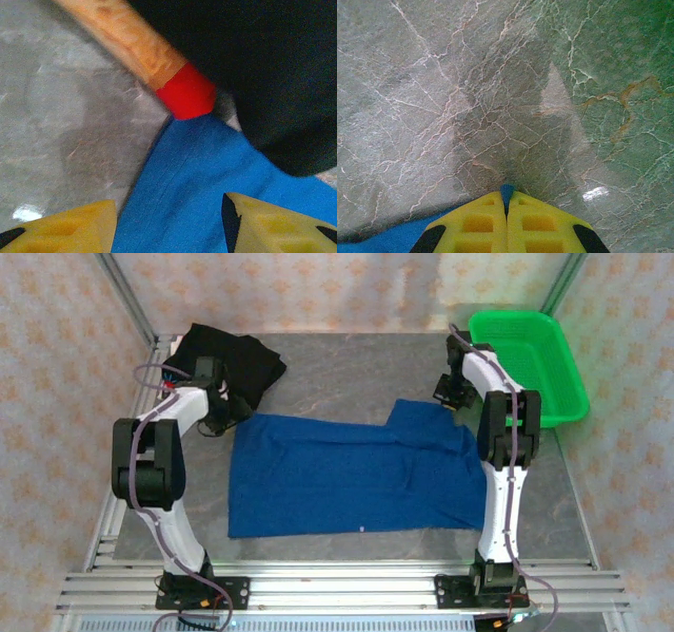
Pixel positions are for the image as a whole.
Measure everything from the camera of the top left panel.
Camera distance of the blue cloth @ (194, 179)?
128mm.
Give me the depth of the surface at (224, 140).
128mm.
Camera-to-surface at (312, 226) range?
61mm.
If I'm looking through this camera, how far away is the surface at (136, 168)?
118mm.
